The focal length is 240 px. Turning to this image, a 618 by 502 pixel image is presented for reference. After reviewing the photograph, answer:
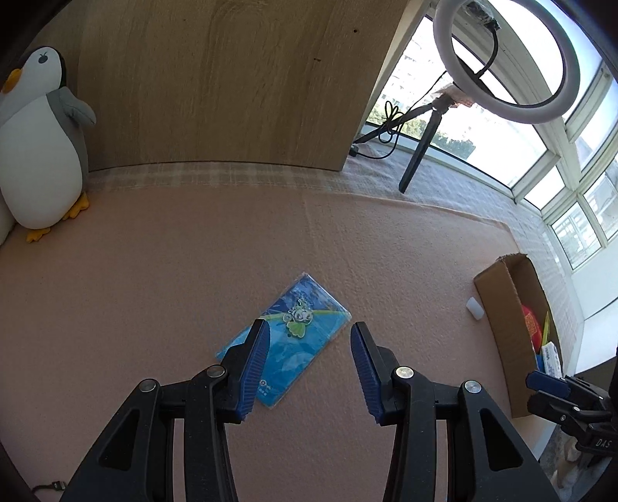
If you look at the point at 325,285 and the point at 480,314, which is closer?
the point at 325,285

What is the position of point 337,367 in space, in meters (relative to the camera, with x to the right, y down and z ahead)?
(0.024, 0.090, 0.192)

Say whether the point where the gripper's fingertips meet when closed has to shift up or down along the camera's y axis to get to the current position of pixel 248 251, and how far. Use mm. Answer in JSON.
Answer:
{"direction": "up", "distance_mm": 46}

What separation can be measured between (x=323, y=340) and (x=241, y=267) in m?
0.098

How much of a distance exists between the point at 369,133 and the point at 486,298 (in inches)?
13.93

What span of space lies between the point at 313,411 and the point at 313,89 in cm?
33.6

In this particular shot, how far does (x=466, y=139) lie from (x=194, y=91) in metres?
0.691

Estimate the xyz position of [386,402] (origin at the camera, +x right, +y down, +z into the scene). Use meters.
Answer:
(0.025, 0.045, 0.065)

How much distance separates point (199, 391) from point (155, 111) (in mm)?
293

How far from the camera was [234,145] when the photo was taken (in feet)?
0.868

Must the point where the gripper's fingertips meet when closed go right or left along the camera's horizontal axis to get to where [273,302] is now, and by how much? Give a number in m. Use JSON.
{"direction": "left", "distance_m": 0.032}

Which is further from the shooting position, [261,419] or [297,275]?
[297,275]

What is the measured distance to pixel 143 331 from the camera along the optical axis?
15.4 cm

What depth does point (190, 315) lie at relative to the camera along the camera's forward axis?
0.175m

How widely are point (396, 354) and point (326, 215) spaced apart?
6.89 inches

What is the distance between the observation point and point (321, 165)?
0.325 meters

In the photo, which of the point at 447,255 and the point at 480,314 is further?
the point at 447,255

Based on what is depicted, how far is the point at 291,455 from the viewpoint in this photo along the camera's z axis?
0.141 metres

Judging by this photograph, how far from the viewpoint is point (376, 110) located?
14.88 inches

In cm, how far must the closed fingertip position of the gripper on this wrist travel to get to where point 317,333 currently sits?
7.1

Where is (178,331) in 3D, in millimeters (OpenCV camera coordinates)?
(-106, 54, 165)

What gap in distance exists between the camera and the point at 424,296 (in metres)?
0.265

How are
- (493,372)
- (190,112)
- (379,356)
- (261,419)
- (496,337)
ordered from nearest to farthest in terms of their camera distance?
(379,356), (261,419), (190,112), (493,372), (496,337)

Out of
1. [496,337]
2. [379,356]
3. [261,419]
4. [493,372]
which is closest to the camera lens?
[379,356]

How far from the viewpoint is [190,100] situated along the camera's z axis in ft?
0.655

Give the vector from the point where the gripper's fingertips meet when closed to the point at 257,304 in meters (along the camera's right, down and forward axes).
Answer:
(-0.046, 0.000, 0.069)

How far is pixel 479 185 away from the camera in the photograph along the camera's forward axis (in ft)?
1.955
